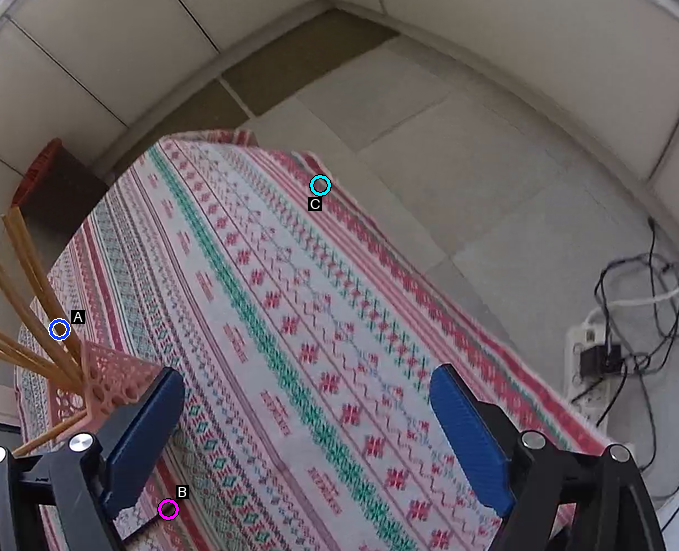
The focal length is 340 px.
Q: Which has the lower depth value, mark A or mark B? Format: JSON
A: {"estimate": "mark A"}
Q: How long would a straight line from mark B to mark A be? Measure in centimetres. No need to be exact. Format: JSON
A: {"estimate_cm": 19}
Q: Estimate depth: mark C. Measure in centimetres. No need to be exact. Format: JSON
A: {"estimate_cm": 33}
